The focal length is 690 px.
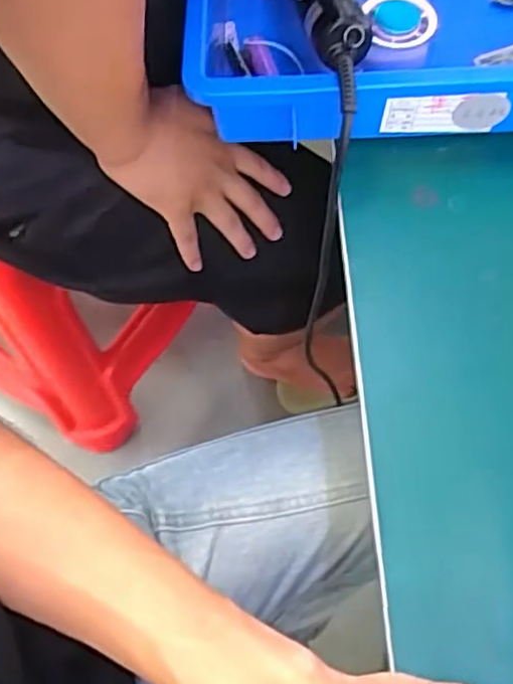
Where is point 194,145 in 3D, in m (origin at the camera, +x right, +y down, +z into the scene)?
(-0.052, -0.168, 0.574)

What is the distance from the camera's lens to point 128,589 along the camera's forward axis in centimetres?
35.0

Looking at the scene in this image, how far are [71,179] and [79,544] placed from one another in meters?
0.32

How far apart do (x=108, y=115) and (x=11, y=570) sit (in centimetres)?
27.6

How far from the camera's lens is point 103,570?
1.158 feet

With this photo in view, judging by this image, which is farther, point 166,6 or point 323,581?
point 323,581

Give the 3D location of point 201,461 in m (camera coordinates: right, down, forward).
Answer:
(-0.044, 0.094, 0.580)

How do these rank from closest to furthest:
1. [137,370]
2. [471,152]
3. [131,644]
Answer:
[131,644] < [471,152] < [137,370]

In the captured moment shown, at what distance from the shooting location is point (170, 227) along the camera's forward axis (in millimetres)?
591

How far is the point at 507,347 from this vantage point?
433 millimetres

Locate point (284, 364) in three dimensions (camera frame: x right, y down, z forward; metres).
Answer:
(0.047, 0.033, 1.183)

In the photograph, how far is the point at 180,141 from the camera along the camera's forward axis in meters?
0.56

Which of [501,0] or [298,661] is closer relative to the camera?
[298,661]

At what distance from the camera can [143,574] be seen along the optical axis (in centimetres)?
35.4

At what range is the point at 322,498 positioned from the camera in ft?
1.84

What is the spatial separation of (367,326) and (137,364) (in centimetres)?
70.8

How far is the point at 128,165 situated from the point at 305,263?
0.692 ft

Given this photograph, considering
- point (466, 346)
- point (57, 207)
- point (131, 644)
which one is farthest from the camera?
point (57, 207)

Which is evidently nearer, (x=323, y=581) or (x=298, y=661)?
(x=298, y=661)

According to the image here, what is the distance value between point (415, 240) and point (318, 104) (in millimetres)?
113

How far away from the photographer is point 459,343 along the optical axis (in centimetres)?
43.9

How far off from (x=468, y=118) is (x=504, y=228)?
8.2 cm

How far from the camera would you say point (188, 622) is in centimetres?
34.8
